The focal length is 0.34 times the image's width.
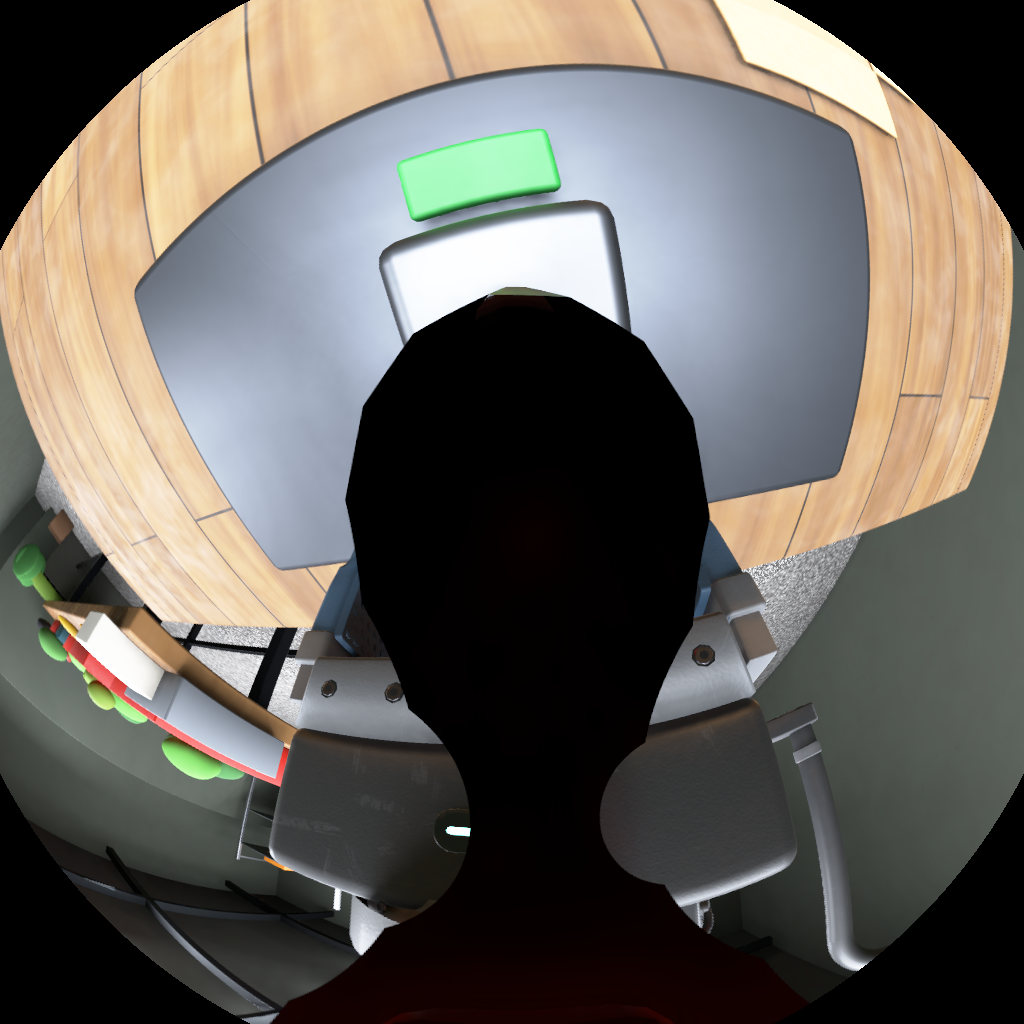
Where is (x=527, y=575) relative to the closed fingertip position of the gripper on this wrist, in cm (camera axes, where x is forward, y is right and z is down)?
(-10.4, -0.1, -0.5)

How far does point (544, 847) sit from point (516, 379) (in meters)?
0.073

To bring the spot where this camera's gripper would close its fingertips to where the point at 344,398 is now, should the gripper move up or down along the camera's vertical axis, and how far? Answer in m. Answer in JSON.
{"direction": "up", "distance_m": 0.049}

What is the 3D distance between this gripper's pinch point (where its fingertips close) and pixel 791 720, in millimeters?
427

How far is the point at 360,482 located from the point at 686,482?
0.020 m

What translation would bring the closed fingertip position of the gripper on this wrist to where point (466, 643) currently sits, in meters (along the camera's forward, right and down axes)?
(-0.110, -0.005, -0.001)

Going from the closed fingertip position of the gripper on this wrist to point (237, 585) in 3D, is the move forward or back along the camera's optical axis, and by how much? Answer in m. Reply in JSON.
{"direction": "forward", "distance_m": 0.108}

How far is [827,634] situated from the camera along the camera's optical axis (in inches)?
62.82

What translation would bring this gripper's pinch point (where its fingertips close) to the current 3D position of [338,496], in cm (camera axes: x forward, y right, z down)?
(0.1, -7.5, -1.6)

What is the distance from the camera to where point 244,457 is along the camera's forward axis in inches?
4.68

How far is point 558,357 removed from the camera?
6.6 cm

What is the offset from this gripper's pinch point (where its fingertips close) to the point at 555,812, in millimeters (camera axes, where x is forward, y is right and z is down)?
(-118, 0, 6)

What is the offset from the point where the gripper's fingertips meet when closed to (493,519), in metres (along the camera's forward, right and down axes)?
(-0.099, -0.004, -0.009)

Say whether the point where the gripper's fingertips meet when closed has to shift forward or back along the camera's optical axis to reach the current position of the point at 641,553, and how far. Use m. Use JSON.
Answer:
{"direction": "back", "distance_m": 0.108}

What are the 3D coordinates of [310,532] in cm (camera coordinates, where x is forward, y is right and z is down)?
(14.5, -9.5, 1.0)

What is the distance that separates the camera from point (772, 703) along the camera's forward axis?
7.400 ft

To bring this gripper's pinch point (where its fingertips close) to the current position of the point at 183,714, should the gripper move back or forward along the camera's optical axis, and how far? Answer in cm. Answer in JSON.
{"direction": "forward", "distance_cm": 32.0}

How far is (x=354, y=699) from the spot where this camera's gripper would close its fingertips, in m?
0.084

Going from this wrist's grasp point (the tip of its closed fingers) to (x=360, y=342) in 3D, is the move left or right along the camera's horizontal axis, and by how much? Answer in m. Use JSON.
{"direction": "left", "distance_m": 0.051}

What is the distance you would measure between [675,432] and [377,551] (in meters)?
0.020
